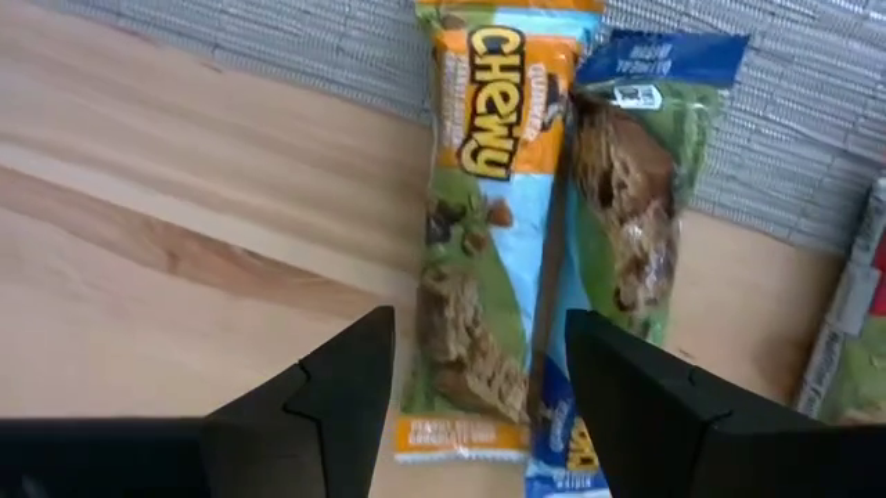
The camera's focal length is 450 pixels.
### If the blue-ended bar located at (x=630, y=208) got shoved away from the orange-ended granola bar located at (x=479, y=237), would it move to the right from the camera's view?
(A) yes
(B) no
A

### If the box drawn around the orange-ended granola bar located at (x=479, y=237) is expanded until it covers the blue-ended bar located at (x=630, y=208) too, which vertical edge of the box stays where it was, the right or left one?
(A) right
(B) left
B

